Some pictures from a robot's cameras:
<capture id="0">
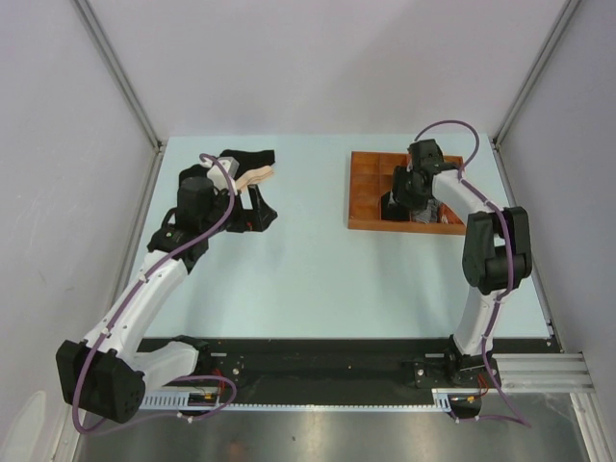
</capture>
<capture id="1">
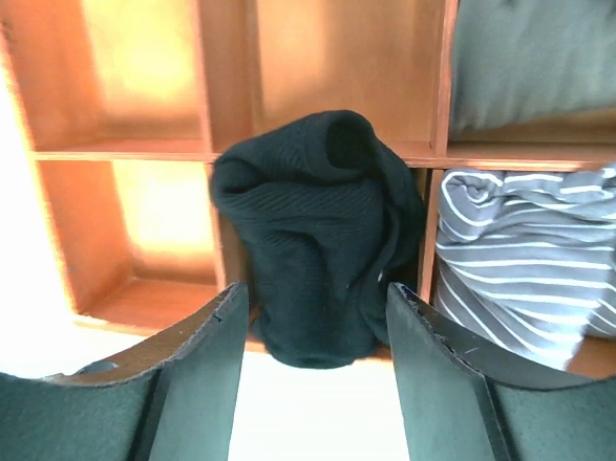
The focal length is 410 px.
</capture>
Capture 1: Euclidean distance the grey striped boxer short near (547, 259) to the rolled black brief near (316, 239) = 8.1cm
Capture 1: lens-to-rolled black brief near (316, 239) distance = 15.1cm
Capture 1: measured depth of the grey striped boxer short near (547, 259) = 13.6cm
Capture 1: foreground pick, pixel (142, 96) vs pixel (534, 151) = pixel (534, 151)
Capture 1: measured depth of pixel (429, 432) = 8.1cm
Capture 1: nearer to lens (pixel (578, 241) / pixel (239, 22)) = pixel (578, 241)
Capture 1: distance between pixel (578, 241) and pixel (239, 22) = 15.8cm
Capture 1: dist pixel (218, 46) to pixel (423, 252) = 11.1cm
